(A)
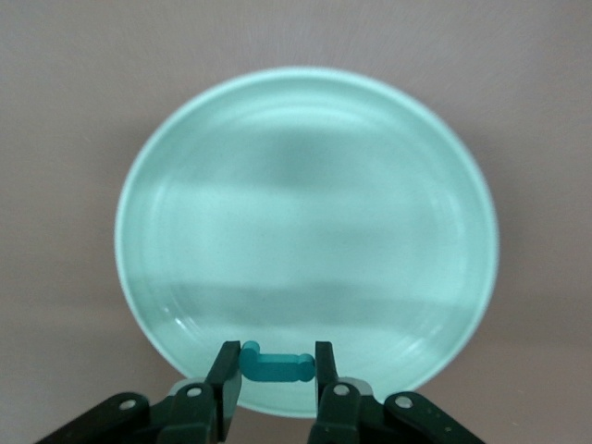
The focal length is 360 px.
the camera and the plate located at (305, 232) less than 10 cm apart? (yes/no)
no
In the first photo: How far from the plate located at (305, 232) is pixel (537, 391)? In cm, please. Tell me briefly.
About 19.1 cm.
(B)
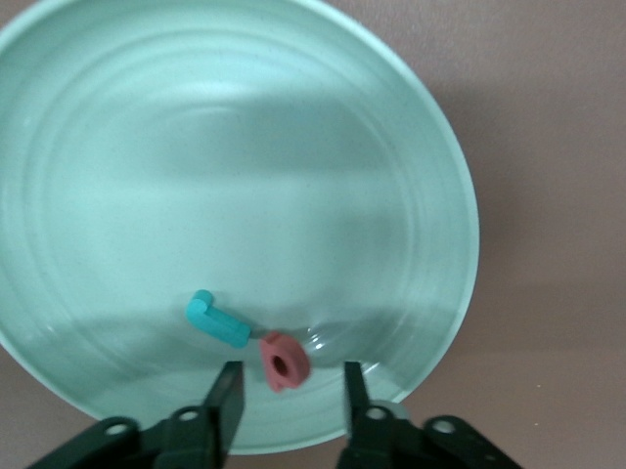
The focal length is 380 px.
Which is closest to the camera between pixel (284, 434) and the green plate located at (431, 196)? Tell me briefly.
The green plate located at (431, 196) is in front.
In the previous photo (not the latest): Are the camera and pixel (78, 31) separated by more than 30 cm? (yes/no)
no
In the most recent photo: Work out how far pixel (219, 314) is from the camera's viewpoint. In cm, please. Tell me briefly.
Estimated at 17.5 cm.
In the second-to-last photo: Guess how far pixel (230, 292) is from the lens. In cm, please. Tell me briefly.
21.9 cm.
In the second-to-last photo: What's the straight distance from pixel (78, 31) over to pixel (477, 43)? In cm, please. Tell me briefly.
Just about 19.9 cm.
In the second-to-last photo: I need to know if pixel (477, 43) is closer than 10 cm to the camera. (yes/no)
no
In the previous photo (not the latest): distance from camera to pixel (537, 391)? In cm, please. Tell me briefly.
I'd estimate 23.7 cm.
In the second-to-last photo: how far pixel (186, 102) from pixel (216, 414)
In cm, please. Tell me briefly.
Estimated: 15.0 cm.
